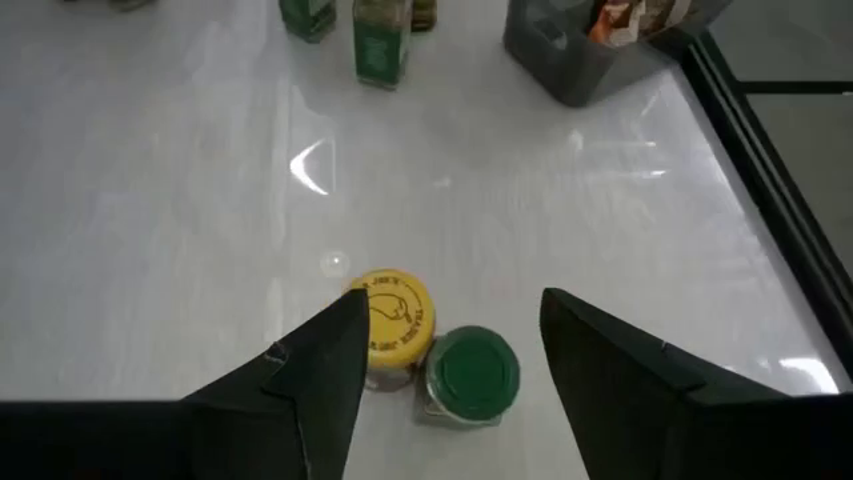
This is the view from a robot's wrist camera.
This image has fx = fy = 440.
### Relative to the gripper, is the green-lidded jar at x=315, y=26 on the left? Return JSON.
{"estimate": true}

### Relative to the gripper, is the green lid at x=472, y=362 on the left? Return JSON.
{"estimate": false}

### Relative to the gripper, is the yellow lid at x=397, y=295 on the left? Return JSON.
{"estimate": true}

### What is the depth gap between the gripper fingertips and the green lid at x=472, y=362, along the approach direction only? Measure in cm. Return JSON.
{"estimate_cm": 7.5}

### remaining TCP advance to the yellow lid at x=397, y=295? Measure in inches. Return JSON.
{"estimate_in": 3.8}

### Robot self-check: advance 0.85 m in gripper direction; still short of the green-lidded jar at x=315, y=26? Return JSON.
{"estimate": false}

